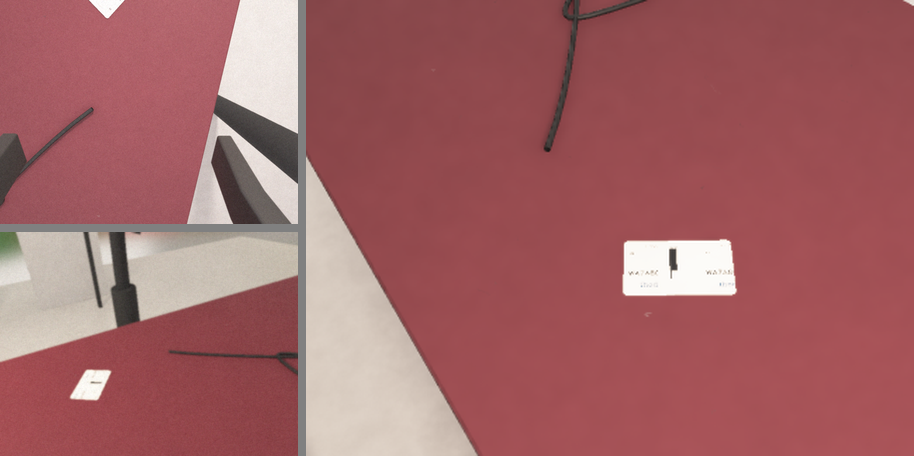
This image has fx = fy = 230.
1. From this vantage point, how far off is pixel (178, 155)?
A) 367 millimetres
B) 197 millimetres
A) 367 millimetres
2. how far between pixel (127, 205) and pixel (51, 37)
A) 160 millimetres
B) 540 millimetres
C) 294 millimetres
C) 294 millimetres
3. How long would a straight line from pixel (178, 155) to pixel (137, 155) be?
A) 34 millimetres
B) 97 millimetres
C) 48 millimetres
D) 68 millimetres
D) 68 millimetres
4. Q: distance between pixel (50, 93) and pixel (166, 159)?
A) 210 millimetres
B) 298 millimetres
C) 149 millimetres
A) 210 millimetres
